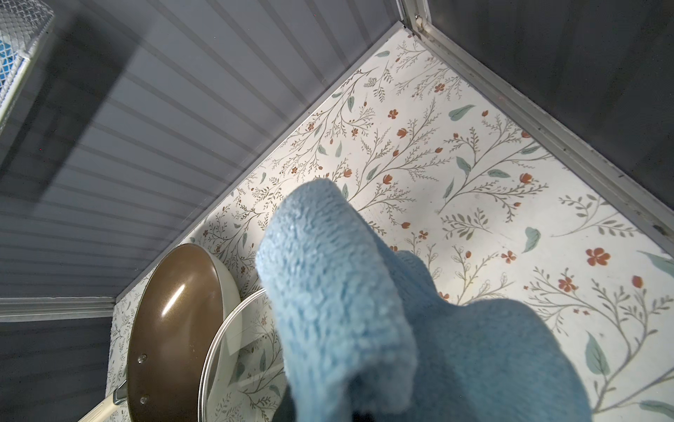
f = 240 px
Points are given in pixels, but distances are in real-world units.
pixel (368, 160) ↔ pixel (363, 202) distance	7 cm
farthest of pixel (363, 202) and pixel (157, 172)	pixel (157, 172)
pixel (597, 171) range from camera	27 cm
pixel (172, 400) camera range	45 cm
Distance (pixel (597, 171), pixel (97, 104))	71 cm
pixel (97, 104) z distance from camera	39 cm
